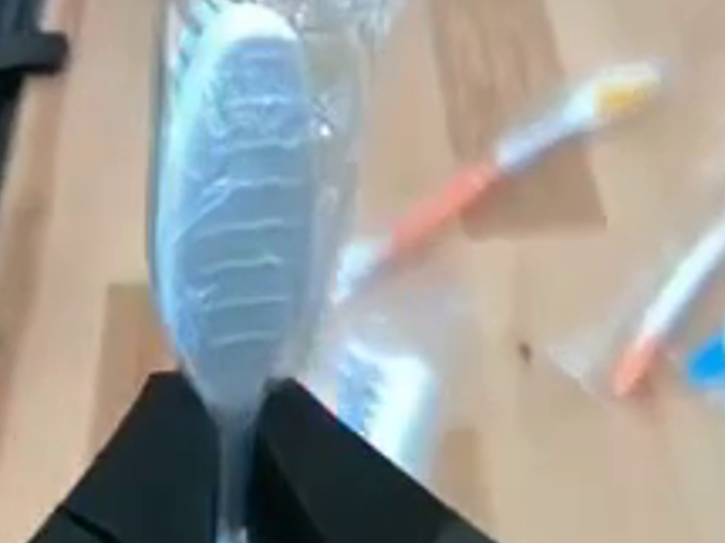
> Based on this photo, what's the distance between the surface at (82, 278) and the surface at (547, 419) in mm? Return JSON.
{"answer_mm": 177}
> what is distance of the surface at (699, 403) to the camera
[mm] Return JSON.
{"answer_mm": 349}
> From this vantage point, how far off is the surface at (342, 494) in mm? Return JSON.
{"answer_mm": 80}
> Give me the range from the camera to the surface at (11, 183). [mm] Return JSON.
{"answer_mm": 452}
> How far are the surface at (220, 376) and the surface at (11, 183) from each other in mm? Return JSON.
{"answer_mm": 384}
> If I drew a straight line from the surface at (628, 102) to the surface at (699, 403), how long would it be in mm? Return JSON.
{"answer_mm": 133}
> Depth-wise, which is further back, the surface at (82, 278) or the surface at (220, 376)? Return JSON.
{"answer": "surface at (82, 278)"}
